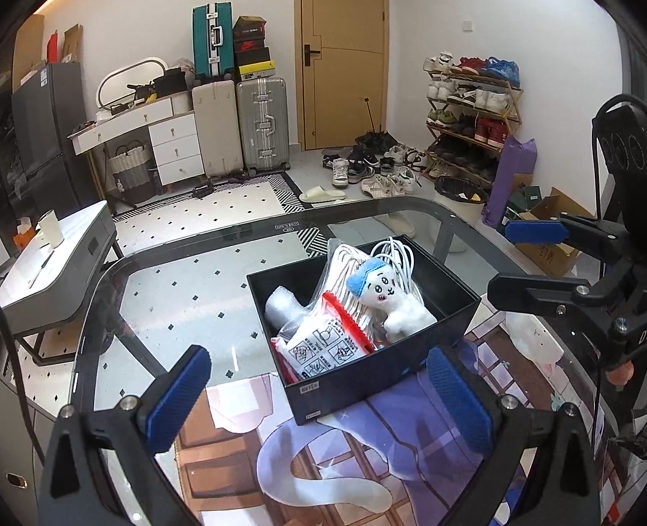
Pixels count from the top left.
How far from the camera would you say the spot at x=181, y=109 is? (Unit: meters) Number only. 1.31
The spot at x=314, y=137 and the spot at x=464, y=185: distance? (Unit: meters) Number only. 1.64
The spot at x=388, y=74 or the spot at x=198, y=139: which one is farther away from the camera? spot at x=388, y=74
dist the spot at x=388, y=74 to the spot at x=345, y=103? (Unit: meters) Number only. 0.58
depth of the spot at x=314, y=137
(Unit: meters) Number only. 2.23
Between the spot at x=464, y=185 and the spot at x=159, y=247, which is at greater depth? spot at x=464, y=185
